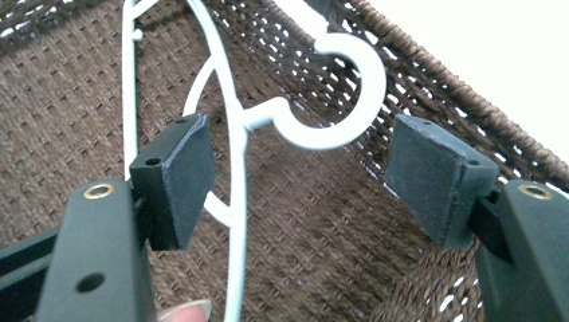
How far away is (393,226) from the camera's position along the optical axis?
0.222 metres

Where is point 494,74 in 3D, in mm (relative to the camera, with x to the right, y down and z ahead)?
(202, -84, 278)

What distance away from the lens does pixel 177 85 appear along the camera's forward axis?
24.8cm

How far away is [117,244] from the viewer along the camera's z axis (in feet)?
0.188

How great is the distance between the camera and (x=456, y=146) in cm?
8.3

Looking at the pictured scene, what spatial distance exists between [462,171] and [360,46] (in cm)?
9.9

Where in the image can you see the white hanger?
(235,173)

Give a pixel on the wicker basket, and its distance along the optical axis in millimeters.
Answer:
(79, 87), 241 millimeters

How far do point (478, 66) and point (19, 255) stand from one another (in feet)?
1.137

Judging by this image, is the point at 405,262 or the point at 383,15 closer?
the point at 383,15

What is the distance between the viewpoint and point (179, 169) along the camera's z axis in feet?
0.271

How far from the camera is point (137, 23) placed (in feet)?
0.869

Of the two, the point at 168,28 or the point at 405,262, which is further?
the point at 168,28

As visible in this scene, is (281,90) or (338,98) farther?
(281,90)

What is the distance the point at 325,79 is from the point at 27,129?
0.768 feet

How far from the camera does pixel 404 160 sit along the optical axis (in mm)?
104

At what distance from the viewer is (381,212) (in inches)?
8.85

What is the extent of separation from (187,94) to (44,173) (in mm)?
121

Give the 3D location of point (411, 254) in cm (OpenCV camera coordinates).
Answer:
(9.4, 6.9, 21.6)
